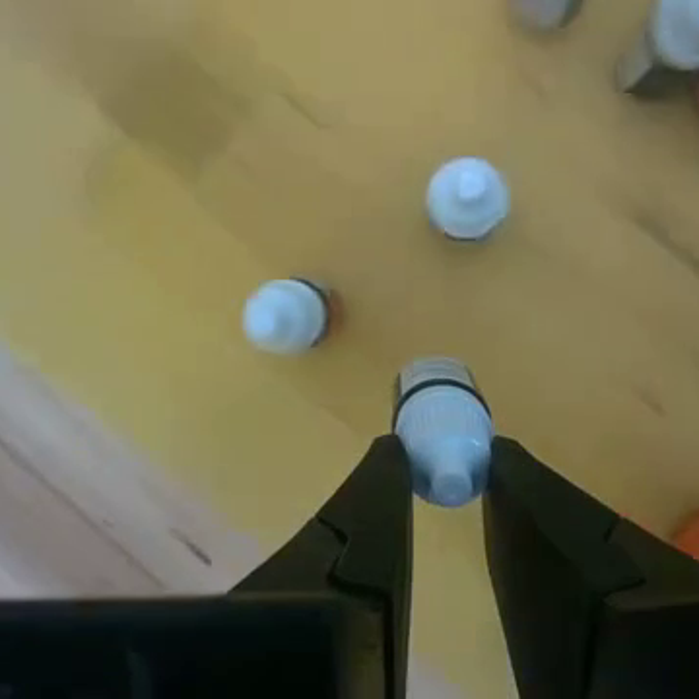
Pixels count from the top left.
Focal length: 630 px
Input: Starting from the centre of the picture, which direction leads away from the tray at [150, 175], left or right?
1: right
2: left
Output: 1
Input: Would the tray at [150, 175] have to move leftward in the picture to reach its centre?
1: no
2: yes
Output: 1
